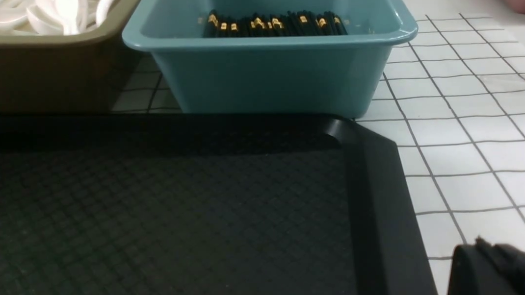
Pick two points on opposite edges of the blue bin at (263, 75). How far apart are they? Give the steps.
True span ≈ 19.7 cm
Opposite edges: (130, 48), (391, 48)
Span in pixels = 391 - 130 = 261 px
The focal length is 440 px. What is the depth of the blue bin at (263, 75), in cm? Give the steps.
Distance from the camera = focal length · true span / span in pixels = 440 · 19.7 / 261 = 33.2 cm
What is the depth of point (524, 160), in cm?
36.5
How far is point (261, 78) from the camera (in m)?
0.365
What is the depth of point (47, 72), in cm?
36.2
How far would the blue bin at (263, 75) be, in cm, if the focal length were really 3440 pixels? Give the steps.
Distance from the camera = focal length · true span / span in pixels = 3440 · 19.7 / 261 = 259.6 cm
